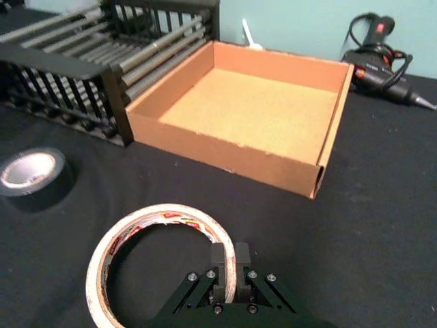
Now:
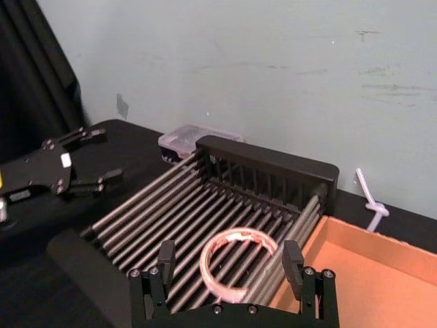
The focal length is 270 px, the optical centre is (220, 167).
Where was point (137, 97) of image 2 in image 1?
out of view
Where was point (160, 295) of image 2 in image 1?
on the gripper
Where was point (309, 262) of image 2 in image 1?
[198, 74]
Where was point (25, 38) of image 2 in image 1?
out of view
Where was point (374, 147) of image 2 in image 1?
out of view
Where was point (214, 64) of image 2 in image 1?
out of view
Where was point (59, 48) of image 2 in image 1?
out of view
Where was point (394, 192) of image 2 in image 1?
[269, 38]
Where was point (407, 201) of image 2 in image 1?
[278, 45]
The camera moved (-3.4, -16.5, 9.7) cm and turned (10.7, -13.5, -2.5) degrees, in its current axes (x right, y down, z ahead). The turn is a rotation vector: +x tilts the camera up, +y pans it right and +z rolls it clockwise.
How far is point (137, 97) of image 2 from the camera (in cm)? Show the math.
Same point in image 1: out of view, so can't triangulate
Depth by eye ≈ 68.9 cm
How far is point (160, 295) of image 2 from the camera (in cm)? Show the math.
Same point in image 1: it moves with the camera, so can't triangulate
Depth by eye ≈ 14.4 cm
